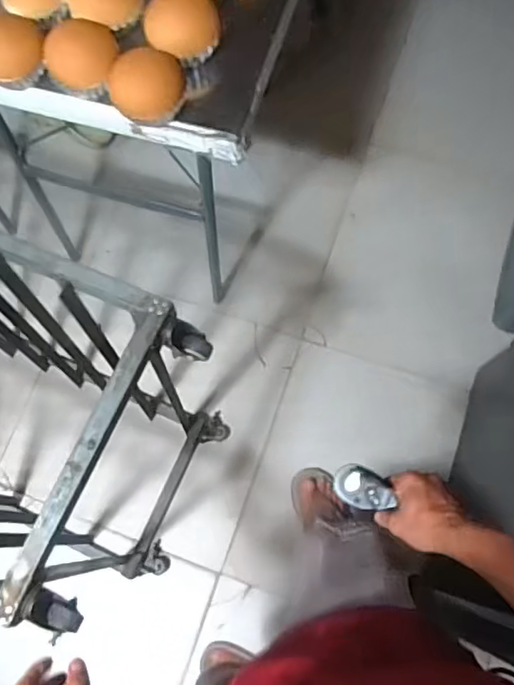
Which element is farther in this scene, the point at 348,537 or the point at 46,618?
the point at 348,537

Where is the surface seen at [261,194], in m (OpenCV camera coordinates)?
(0.009, -0.388, 1.520)

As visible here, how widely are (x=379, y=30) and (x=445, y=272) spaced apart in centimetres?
79.8

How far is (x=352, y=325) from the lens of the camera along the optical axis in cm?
140.1

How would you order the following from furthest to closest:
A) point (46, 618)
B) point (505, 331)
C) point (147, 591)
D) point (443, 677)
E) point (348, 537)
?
1. point (505, 331)
2. point (147, 591)
3. point (348, 537)
4. point (46, 618)
5. point (443, 677)

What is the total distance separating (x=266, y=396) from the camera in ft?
4.48

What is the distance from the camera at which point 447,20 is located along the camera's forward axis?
1.64 meters

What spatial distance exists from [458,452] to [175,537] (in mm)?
697

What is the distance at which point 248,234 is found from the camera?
1.49 metres

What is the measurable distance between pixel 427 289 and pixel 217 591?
2.877 ft

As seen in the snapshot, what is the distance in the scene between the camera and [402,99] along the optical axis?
5.526 feet

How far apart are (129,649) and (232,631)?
0.23m

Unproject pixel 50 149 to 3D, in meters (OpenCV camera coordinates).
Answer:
(-0.555, -0.516, 1.488)

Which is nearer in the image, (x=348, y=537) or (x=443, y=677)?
(x=443, y=677)

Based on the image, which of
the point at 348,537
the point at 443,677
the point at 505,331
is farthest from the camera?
the point at 505,331

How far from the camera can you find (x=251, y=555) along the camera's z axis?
1.27 m

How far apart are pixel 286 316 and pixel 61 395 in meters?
0.59

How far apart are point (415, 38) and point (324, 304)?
84.3cm

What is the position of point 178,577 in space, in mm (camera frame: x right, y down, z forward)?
(-178, 535, 1223)

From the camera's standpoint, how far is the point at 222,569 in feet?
4.11

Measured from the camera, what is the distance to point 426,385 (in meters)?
1.36

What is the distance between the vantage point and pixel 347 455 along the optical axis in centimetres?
133.2

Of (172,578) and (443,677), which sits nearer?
(443,677)
